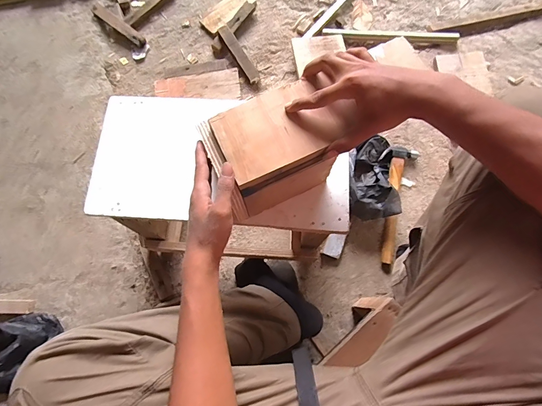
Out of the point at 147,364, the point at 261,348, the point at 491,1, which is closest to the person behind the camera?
the point at 147,364

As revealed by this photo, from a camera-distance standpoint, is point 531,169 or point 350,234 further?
point 350,234

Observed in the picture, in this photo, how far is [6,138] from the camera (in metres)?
0.813

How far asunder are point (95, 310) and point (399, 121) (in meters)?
0.700

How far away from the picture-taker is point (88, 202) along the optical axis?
52.0 cm

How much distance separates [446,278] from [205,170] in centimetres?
32.0

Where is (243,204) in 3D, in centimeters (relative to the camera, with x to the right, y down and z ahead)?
(-4.2, 0.2, 49.5)

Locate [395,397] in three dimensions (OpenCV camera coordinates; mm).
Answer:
(137, 214, 359)

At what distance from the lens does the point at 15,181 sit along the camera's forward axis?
0.775 metres

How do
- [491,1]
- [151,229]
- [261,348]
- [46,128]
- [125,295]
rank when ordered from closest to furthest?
1. [261,348]
2. [151,229]
3. [125,295]
4. [46,128]
5. [491,1]

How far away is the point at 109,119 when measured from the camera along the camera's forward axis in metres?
0.561

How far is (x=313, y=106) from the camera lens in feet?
1.311

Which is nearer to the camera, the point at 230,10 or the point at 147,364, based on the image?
the point at 147,364

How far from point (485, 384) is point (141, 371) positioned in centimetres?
37.6

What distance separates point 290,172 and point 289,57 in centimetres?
60.5

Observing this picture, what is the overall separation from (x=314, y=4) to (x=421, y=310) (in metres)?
0.895

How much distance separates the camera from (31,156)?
797 millimetres

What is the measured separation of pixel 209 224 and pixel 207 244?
2.4 centimetres

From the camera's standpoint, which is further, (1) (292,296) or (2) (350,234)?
(2) (350,234)

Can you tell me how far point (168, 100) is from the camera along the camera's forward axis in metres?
0.573

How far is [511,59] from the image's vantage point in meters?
0.865

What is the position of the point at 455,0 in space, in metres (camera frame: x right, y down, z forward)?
(0.521, -0.572, 0.926)

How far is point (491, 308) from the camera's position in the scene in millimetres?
349
